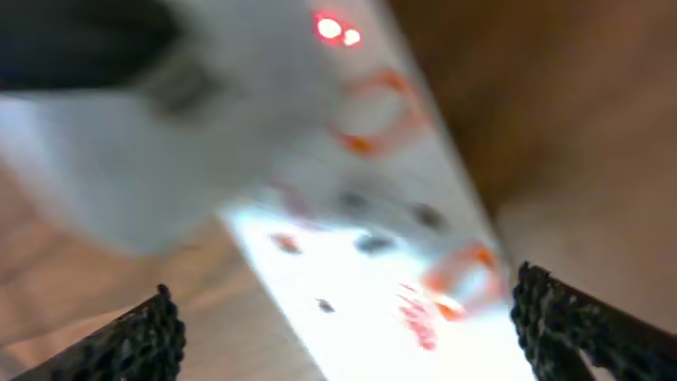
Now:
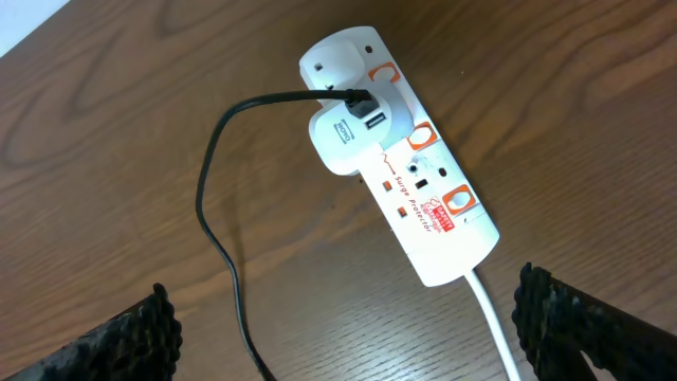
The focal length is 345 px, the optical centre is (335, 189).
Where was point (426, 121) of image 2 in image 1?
[394, 69]
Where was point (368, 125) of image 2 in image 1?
[170, 115]
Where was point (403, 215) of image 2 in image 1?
[327, 309]
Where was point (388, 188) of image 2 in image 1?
[290, 250]
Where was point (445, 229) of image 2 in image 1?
[424, 348]
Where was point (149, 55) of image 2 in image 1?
out of view
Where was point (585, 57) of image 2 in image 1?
out of view
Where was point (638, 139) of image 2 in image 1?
out of view
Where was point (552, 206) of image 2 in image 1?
[662, 275]
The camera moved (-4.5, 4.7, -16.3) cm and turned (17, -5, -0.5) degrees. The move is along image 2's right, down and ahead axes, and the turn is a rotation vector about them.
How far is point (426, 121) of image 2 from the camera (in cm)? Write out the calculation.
In image 1: (394, 69)
Lens distortion: small
With the camera's turn undone = (394, 69) rotated by (-17, 5, 0.5) degrees = (422, 175)
Shift in y = 175 - 121 = 54 px
Pixels from centre = 175 - 189 = -14 px
Depth = (focal length × move down - pixels from centre × move ahead) / shift = (345 × 4.7 - (-14) × (-16.3)) / 54 = (1621.5 - 228.2) / 54 = 1393.3 / 54 = 25.8 cm
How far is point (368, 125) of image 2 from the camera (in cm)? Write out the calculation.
In image 1: (170, 115)
Lens distortion: small
With the camera's turn undone = (170, 115) rotated by (-17, 5, 0.5) degrees = (209, 218)
Shift in x = 209 - 368 = -159 px
Pixels from centre = 209 - 335 = -126 px
Depth = (focal length × move right - pixels from centre × move ahead) / shift = (345 × (-4.5) - (-126) × (-16.3)) / (-159) = (-1552.5 - 2053.8) / (-159) = -3606.3 / (-159) = 22.7 cm
